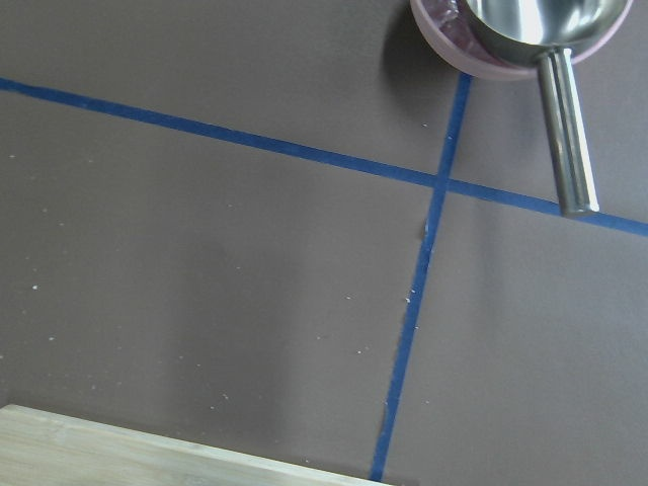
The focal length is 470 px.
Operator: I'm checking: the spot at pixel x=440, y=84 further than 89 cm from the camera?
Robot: nope
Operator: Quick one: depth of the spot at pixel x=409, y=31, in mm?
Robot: It's roughly 369 mm from the lens.
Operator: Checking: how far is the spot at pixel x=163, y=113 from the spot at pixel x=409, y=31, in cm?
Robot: My estimate is 20.5 cm.
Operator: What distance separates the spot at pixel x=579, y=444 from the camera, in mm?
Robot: Approximately 368 mm.
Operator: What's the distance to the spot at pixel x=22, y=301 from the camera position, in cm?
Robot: Close to 37.4 cm.
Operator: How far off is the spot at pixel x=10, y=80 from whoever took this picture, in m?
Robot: I'd say 0.373 m.
